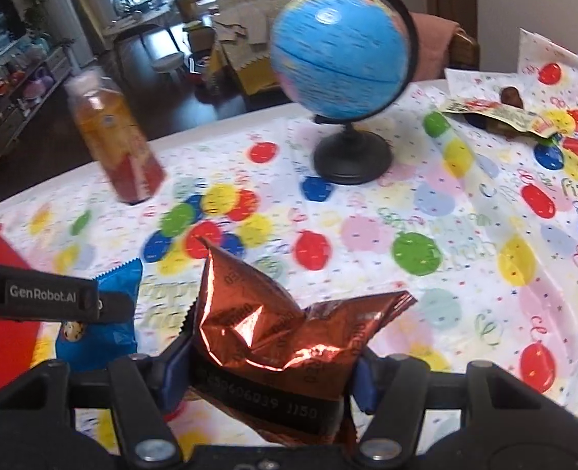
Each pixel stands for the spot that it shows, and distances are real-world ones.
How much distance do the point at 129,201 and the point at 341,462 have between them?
487 mm

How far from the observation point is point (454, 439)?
55mm

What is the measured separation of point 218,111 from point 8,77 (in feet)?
7.905

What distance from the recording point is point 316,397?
0.349ft

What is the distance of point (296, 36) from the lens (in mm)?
310

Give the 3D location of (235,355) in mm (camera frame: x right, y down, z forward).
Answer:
(-16, 37, 113)

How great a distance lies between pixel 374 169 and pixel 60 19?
15.499ft

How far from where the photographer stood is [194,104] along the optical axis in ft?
7.722

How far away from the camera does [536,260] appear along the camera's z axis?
0.292 metres

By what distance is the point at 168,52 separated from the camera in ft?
10.620

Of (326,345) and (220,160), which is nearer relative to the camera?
(326,345)

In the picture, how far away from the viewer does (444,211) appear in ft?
1.209

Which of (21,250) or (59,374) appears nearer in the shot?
(59,374)

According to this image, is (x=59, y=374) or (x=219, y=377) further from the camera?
(x=219, y=377)

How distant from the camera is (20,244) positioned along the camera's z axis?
1.605 feet

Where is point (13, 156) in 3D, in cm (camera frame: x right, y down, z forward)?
(-231.2, -69.4, 258.4)

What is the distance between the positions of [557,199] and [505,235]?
0.100 meters

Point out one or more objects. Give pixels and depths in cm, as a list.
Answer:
- crumpled copper foil packet (283, 327): 11.9 cm
